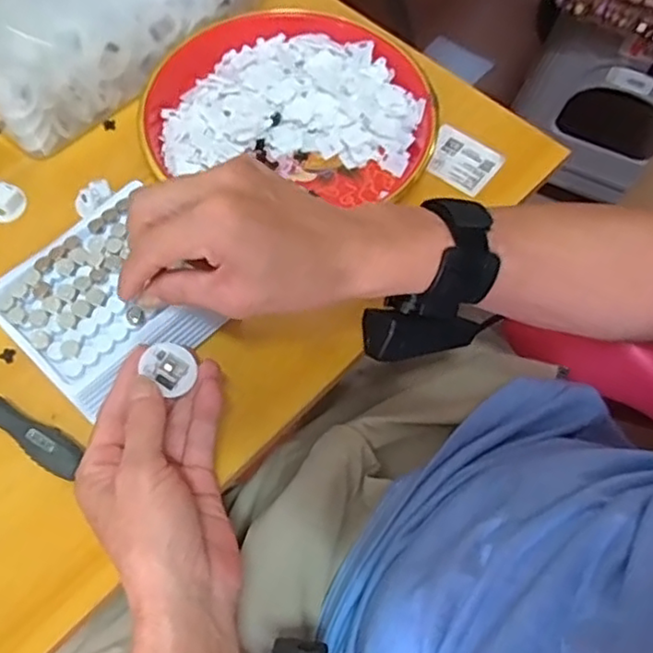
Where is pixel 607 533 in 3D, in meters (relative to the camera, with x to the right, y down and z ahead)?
(0.134, 0.101, 0.306)

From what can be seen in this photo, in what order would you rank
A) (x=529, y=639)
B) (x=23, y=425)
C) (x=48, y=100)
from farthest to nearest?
1. (x=48, y=100)
2. (x=23, y=425)
3. (x=529, y=639)

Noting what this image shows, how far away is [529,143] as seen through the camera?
0.56 meters

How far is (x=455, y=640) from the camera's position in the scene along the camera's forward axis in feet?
0.96

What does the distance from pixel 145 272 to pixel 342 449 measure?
6.59 inches

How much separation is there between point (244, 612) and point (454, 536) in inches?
5.14

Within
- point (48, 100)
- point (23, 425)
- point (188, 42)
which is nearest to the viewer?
point (23, 425)

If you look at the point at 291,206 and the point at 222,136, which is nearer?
the point at 291,206

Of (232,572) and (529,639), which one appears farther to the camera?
(232,572)

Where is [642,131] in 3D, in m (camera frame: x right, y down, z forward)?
(0.448, -0.270, 1.008)

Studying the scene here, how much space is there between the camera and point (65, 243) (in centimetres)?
40.4

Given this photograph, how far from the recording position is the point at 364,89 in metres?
0.54

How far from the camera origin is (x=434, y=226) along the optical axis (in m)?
0.37

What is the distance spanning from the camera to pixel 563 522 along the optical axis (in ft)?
1.04

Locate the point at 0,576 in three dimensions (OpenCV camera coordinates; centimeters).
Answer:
(-19.8, 15.1, 35.2)

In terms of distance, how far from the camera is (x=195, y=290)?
0.35 m

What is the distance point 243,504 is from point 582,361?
277 mm

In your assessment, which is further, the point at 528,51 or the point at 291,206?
the point at 528,51

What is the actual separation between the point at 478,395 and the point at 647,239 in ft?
0.45

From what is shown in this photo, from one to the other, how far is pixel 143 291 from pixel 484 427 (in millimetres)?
229

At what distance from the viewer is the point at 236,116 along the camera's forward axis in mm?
517

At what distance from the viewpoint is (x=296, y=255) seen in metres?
0.34

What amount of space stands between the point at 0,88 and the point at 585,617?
0.48m
